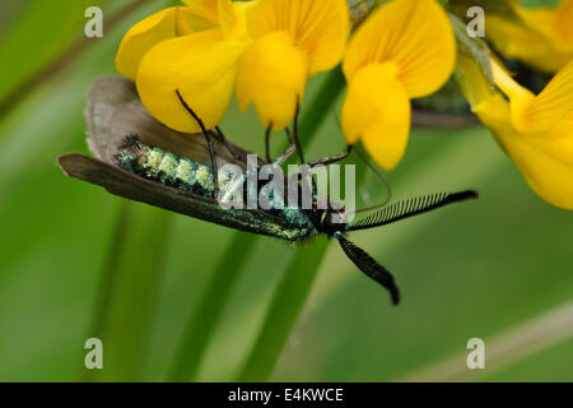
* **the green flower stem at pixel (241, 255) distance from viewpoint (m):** 0.07
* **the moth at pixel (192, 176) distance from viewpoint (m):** 0.07
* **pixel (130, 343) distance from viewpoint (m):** 0.08
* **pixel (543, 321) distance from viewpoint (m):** 0.08
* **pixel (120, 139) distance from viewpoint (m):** 0.07
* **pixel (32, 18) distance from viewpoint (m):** 0.09
